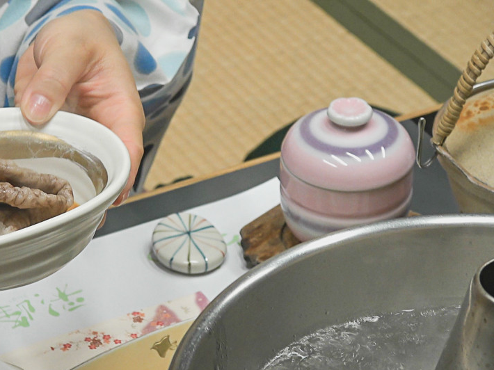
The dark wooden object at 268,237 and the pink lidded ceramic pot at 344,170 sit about 77 mm from each other.
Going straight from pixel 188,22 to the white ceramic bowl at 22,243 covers 348 mm.
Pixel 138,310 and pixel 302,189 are 124 mm apart.
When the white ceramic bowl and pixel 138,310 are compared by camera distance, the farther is pixel 138,310.
